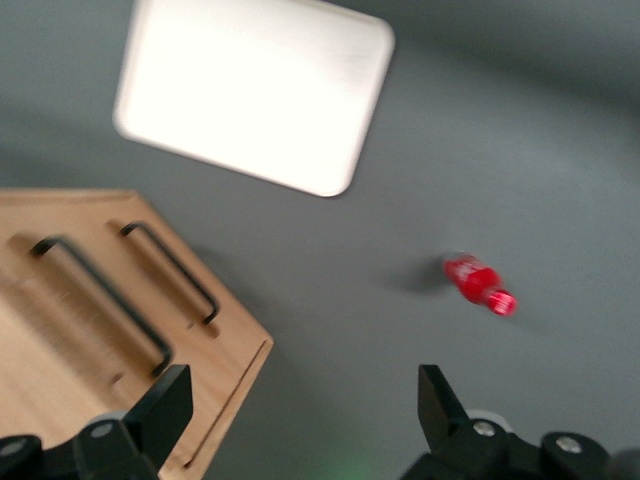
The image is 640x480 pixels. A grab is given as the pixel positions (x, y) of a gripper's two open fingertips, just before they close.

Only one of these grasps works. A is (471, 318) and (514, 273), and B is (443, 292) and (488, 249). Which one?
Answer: A

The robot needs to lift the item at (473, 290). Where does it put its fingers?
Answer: [[472, 314], [509, 274]]

